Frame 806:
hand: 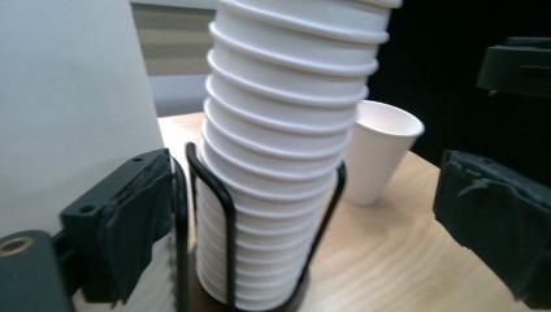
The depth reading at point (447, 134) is 1.03m.
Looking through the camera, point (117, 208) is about 0.07m away.
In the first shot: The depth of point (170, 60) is 1.52m.
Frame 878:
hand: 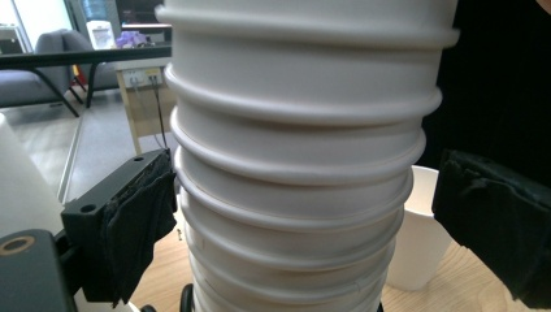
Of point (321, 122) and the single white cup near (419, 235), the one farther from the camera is the single white cup near (419, 235).
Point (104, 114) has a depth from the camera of 2.89m.
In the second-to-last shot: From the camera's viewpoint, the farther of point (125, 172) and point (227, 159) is point (227, 159).
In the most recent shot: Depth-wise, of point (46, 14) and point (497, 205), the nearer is point (497, 205).
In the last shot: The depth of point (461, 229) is 0.08m.
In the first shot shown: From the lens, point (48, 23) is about 0.08m away.
